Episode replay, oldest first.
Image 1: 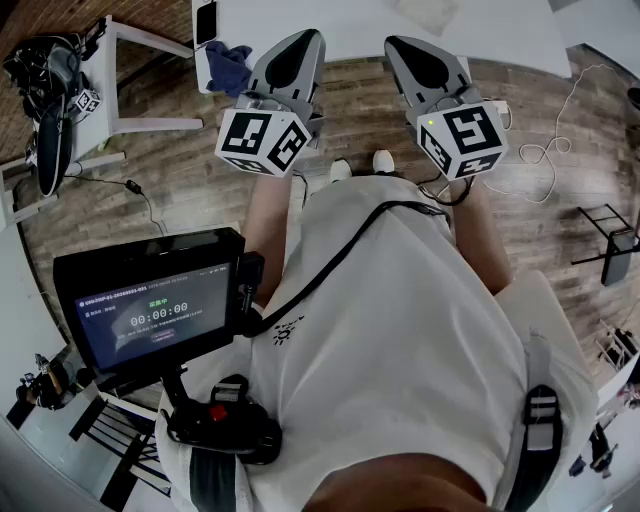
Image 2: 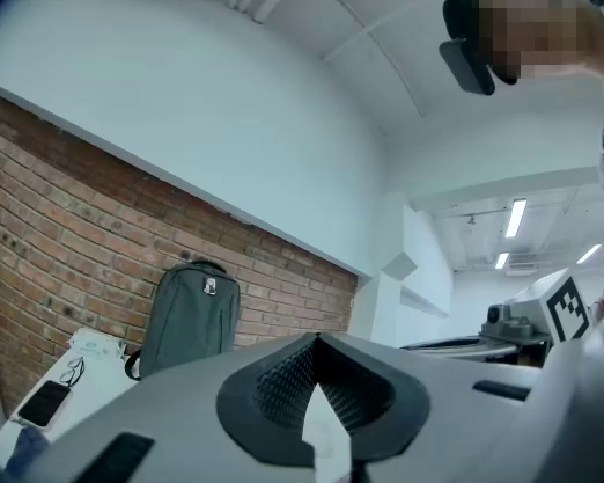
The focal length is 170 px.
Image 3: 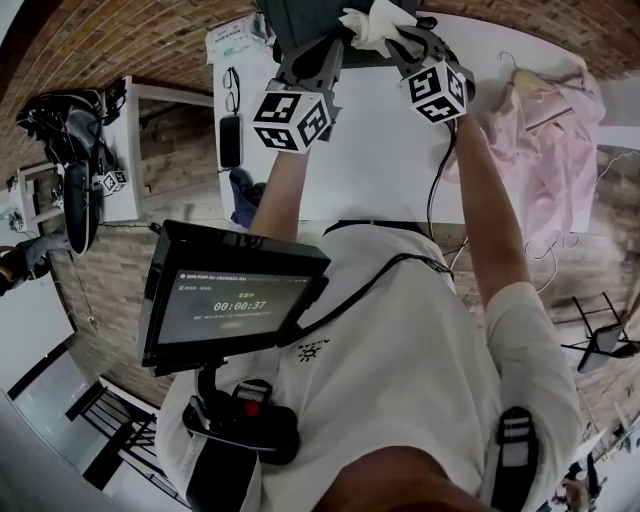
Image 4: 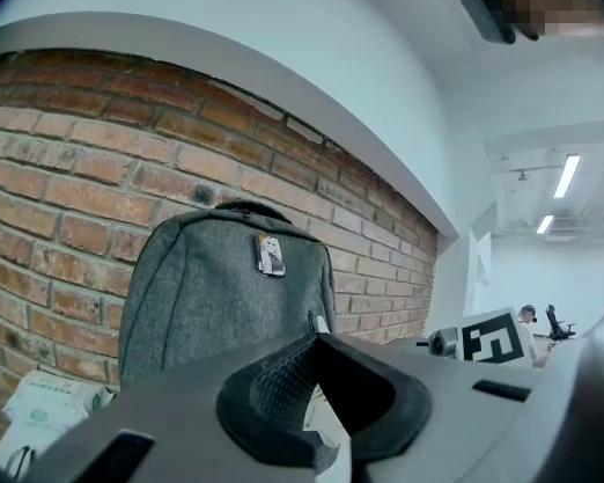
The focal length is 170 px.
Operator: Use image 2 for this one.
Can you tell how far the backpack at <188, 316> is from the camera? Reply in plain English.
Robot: Measured from the camera, the backpack at <188, 316> is 47.4 cm away.
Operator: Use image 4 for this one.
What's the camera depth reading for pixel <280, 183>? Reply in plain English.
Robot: Along the camera's viewing axis, pixel <280, 183> is 37.3 cm out.
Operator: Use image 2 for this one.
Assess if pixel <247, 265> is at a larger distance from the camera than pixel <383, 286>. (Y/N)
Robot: N
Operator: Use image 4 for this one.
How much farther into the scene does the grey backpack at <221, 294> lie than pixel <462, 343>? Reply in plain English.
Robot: The grey backpack at <221, 294> is farther from the camera than pixel <462, 343> by 7.8 cm.
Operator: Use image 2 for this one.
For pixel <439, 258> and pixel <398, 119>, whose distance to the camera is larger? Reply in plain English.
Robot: Between pixel <439, 258> and pixel <398, 119>, the more distant from the lens is pixel <439, 258>.
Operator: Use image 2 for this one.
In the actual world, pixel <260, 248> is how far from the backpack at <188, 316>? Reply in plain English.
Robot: The segment joining pixel <260, 248> and the backpack at <188, 316> has a length of 45.3 cm.
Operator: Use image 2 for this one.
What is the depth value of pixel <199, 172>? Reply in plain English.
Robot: From the lens, pixel <199, 172> is about 57.2 cm away.
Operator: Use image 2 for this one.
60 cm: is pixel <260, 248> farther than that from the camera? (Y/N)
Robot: Y
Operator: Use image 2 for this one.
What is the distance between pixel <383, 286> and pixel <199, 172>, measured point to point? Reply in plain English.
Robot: The straight-line distance between pixel <383, 286> and pixel <199, 172> is 130.4 cm.
